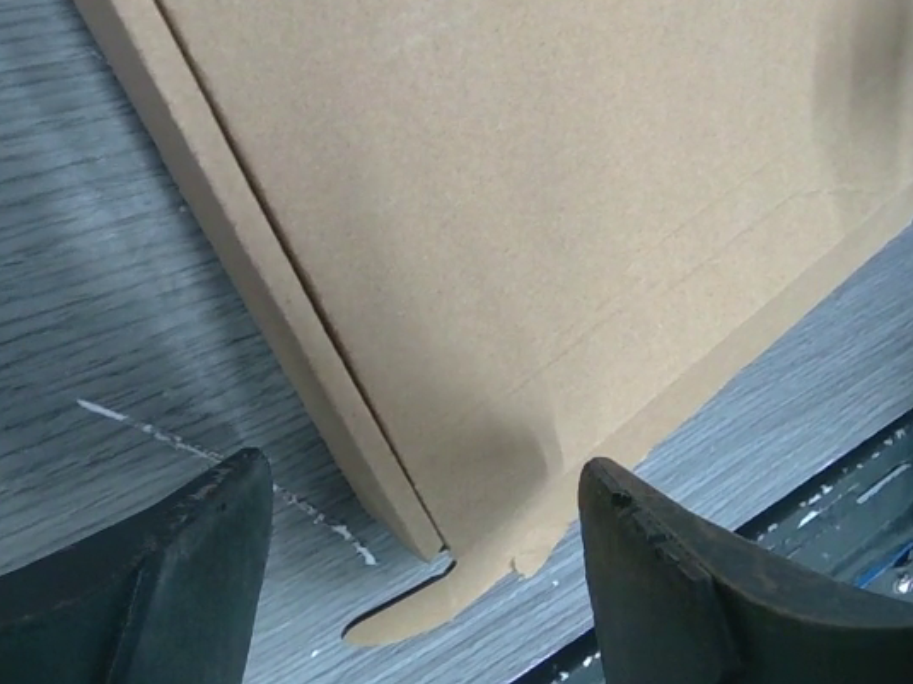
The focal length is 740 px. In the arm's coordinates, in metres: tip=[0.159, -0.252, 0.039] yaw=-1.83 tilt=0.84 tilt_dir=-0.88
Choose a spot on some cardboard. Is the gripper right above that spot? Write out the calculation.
Cardboard: pixel (538, 176)
Where the gripper would land: (422, 469)
Gap right in the picture ≈ 0.022 m
Gap up in the picture ≈ 0.058 m
Picture right, in the arm's axes = (cos(yaw), sin(yaw)) = (cos(-1.83), sin(-1.83)) = (-0.256, -0.967)
Picture up, in the arm's axes = (-sin(yaw), cos(yaw)) = (0.967, -0.256)
Move = gap right × picture right + gap up × picture up = 0.022 × (-0.256, -0.967) + 0.058 × (0.967, -0.256) = (0.050, -0.036) m
Target = tip + move = (0.159, -0.252) + (0.050, -0.036) = (0.209, -0.288) m
Length of the move = √(0.050² + (-0.036)²) = 0.062 m
Lined up (within 0.02 m)? 0.062 ≥ 0.02, so no
